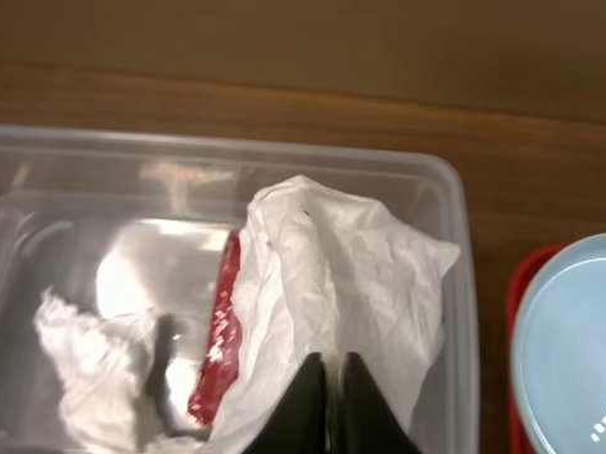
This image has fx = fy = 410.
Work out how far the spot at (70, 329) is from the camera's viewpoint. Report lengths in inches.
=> 11.1 in.
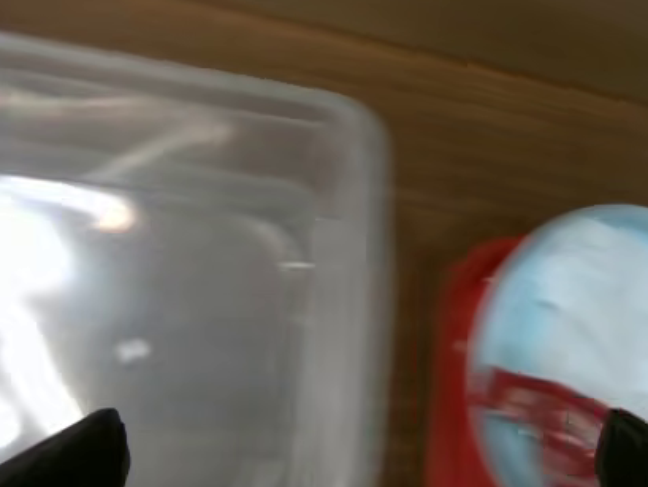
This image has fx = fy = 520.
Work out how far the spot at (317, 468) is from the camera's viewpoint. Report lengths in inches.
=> 9.7 in.
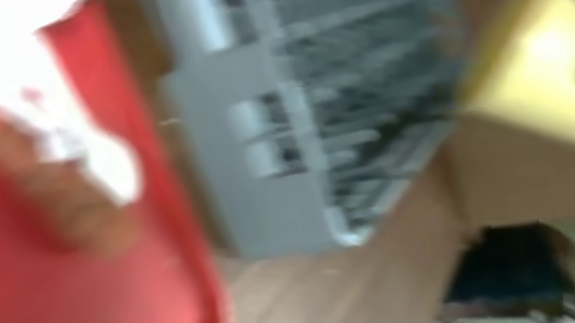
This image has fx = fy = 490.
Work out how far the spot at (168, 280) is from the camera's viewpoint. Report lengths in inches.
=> 13.1 in.
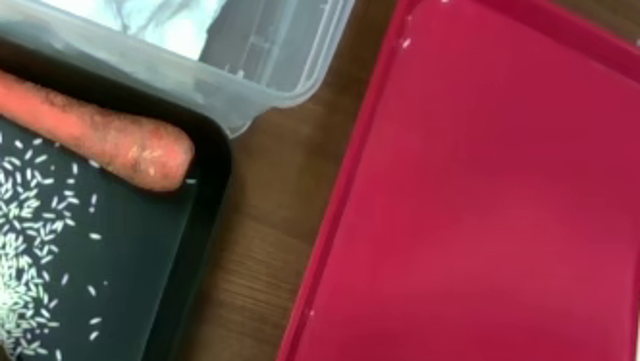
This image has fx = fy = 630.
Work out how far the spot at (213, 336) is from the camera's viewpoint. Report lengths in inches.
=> 13.8 in.
